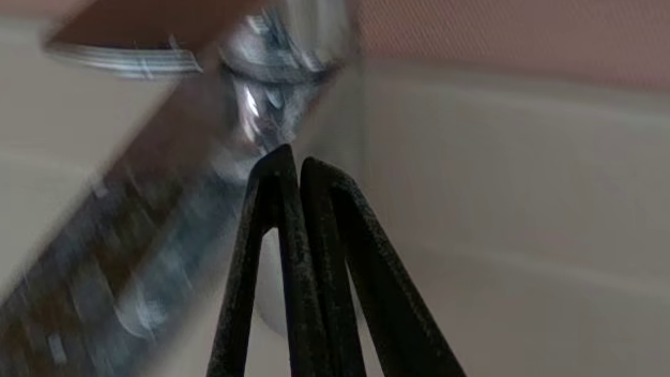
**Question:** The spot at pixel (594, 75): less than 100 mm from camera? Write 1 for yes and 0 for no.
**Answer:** 0

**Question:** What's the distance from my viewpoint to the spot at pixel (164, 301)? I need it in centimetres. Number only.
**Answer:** 12.9

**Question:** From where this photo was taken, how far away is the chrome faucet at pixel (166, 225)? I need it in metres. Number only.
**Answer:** 0.138

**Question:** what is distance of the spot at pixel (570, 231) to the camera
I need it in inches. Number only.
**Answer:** 10.7

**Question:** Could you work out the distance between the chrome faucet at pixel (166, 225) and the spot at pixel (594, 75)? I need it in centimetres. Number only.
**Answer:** 16.8

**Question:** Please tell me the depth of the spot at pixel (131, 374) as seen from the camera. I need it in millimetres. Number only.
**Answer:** 119

